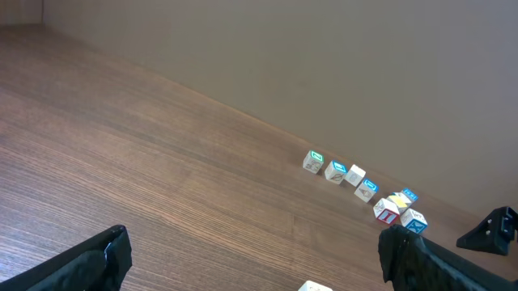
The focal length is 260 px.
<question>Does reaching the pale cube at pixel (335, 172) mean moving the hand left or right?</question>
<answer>Right.</answer>
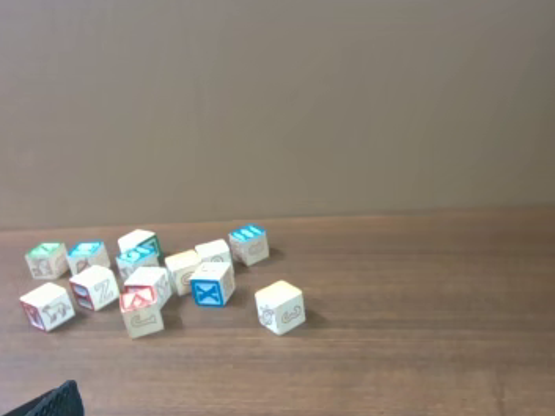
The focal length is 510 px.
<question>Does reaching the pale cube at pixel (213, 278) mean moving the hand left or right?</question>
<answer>Left.</answer>
